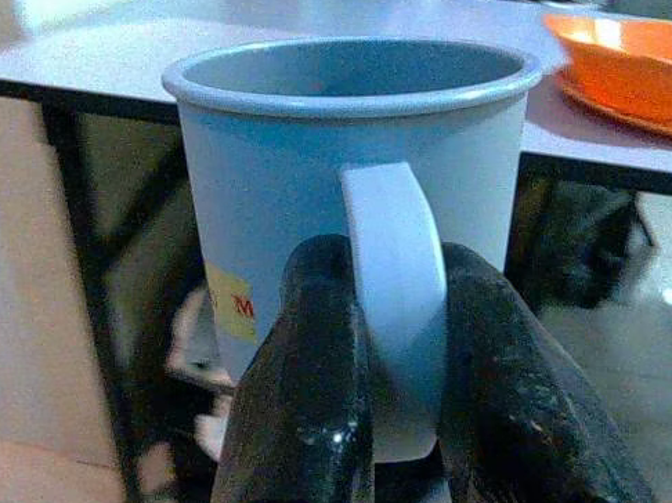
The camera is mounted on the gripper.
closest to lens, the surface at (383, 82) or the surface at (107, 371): the surface at (383, 82)
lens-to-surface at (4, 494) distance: 912 millimetres
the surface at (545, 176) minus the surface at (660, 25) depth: -131 millimetres
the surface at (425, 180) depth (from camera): 100 millimetres
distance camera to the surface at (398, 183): 88 millimetres
